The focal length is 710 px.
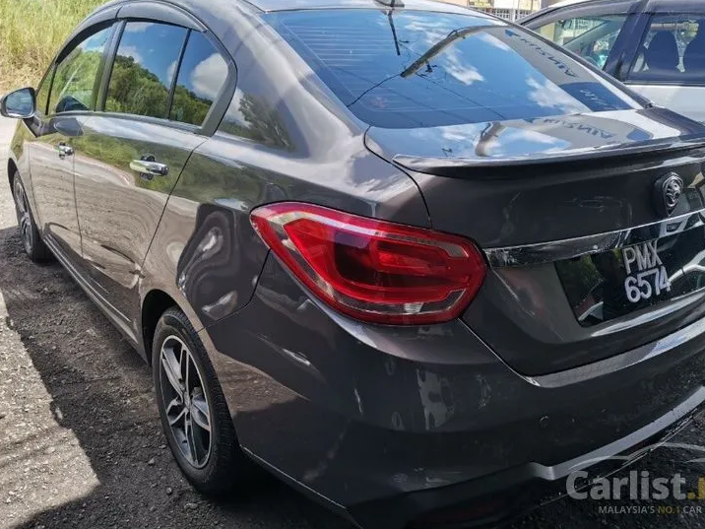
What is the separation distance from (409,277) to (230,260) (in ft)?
1.91

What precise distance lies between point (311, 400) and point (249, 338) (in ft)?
0.93

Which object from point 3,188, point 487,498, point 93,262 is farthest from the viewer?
point 3,188

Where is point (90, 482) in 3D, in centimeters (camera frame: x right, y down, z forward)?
(-97, 80, 260)

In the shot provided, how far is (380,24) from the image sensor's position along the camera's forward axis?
8.55 feet

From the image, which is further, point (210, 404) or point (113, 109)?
point (113, 109)

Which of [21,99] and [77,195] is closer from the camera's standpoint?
[77,195]

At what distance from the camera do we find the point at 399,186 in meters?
1.66

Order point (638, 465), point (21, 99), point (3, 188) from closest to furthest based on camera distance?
1. point (638, 465)
2. point (21, 99)
3. point (3, 188)

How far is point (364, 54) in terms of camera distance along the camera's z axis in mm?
2345

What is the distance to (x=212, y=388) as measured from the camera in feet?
7.25

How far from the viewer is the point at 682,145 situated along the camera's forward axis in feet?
6.34

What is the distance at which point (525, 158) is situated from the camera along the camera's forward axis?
66.9 inches

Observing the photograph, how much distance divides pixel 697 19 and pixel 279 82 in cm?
333

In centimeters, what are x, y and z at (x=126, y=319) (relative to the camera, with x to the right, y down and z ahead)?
(-94, 23, 292)

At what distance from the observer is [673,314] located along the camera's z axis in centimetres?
202

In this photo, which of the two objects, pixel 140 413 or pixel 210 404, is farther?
pixel 140 413

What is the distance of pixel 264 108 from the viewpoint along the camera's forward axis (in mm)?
2123

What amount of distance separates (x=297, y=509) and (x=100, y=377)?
1387 millimetres

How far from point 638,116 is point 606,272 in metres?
0.72

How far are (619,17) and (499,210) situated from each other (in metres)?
3.58

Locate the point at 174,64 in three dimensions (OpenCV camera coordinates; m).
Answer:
(-0.67, -0.75, 2.67)

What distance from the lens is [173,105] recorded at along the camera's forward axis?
2.60 m
